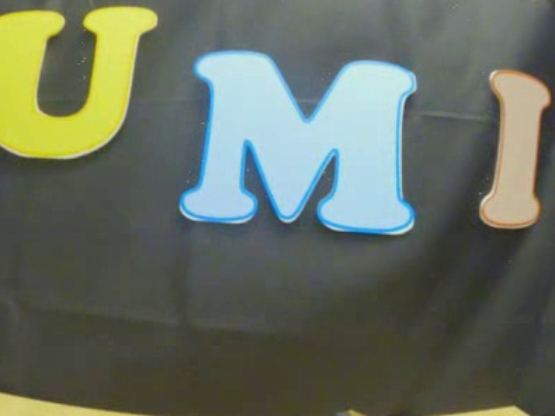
Estimate how far from the lens the point at (x=214, y=211) is.
A) 597 mm B) 2601 mm C) 1246 mm D) 5427 mm
A) 597 mm
If I'm looking through this camera, how far away is the point at (x=10, y=158)?
A) 856 mm B) 574 mm C) 385 mm
B) 574 mm
camera to the point at (x=262, y=26) distance pls
A) 603 mm B) 1224 mm
A) 603 mm
Give me the range from the camera to the point at (x=422, y=298).
A) 325 mm B) 654 mm C) 162 mm
B) 654 mm
At what distance from the camera does the point at (x=24, y=42) appear?
A) 267 mm B) 60 mm C) 126 mm D) 563 mm
D) 563 mm
How far off is the point at (x=7, y=198) from whoever took this picture?
A) 364 mm B) 920 mm C) 1463 mm D) 579 mm
D) 579 mm
What depth does the camera see the point at (x=425, y=217) at?
A) 639 mm B) 394 mm
A) 639 mm
Could you work out the distance between the point at (x=425, y=217) and the point at (x=214, y=211)?
A) 169 mm B) 306 mm
B) 306 mm
